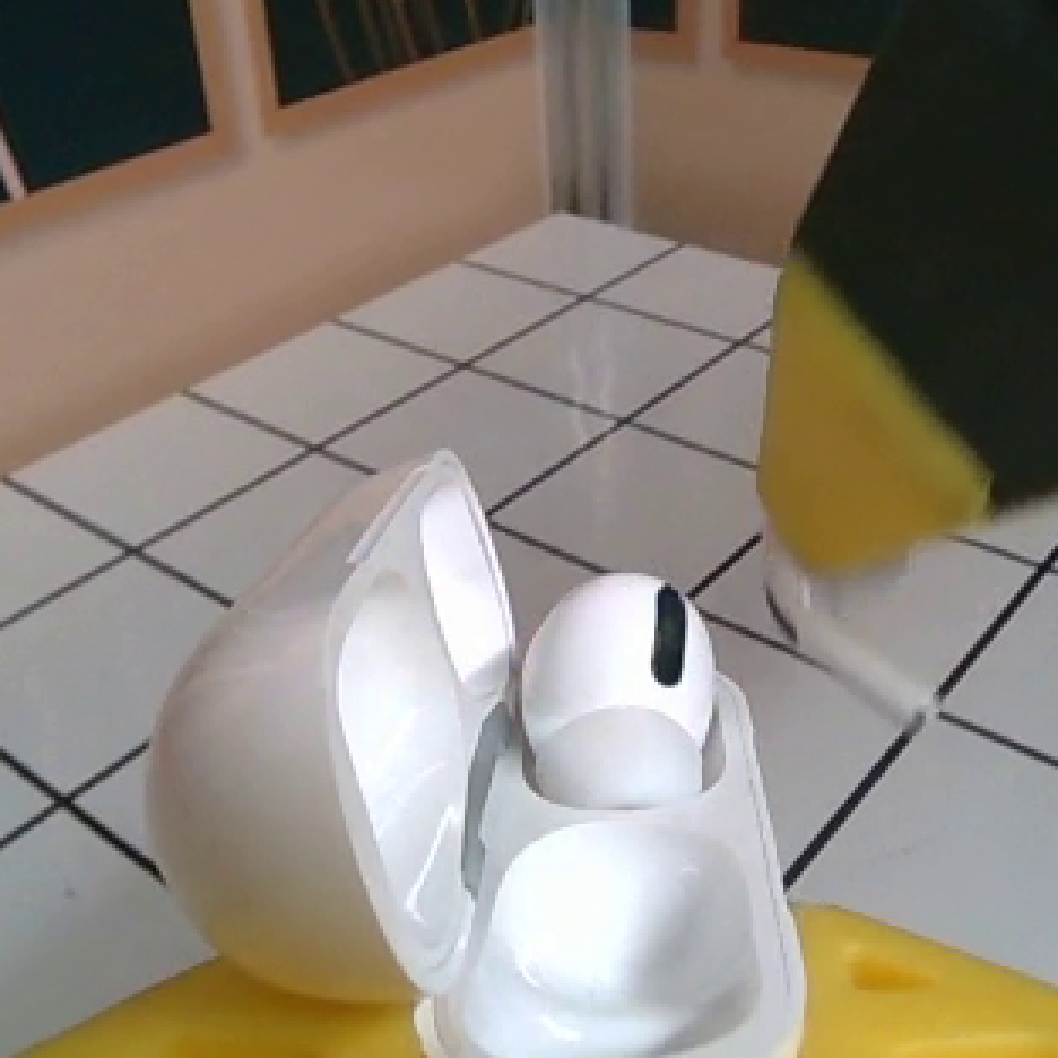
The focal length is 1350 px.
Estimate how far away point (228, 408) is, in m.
0.646
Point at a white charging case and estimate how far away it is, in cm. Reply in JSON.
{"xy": [598, 968], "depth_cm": 7.5}
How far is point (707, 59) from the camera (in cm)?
80.6
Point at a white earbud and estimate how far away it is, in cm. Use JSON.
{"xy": [622, 662], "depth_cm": 9.9}
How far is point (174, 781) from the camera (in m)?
0.067
